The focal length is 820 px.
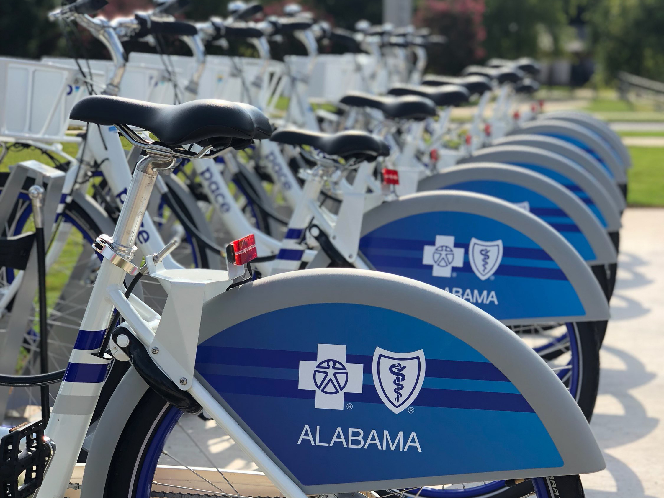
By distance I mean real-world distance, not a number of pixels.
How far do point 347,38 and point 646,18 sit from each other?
22.7 m

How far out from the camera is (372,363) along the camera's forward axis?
1.67 m

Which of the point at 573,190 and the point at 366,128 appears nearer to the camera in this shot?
the point at 573,190

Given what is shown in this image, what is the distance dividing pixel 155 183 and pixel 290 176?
1.10 metres

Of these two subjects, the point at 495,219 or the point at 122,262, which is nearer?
the point at 122,262

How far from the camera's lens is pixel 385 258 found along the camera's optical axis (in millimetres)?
2879

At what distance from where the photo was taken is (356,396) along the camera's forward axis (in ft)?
5.48

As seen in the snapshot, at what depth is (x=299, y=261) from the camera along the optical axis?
295 cm

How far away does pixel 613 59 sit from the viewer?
2577 centimetres

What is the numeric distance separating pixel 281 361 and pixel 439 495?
759 millimetres

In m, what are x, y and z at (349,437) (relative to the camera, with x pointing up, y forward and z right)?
(-0.39, 1.68, 0.04)

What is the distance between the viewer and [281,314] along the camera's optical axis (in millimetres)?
1683

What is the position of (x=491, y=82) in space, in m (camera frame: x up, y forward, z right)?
(1.24, 6.12, 1.19)

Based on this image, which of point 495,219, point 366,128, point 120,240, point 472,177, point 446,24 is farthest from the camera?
point 446,24

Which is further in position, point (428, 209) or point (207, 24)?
point (207, 24)

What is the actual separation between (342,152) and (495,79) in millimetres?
3850

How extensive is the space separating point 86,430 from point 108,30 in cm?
155

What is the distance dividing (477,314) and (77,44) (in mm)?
2137

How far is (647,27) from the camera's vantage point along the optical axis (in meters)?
25.3

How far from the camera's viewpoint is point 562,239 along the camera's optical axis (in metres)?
2.77

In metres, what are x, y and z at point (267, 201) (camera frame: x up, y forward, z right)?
(0.24, 4.18, -0.33)

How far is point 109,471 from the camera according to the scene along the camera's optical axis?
5.67 ft

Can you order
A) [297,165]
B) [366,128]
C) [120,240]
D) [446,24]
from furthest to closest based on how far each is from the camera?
[446,24], [366,128], [297,165], [120,240]
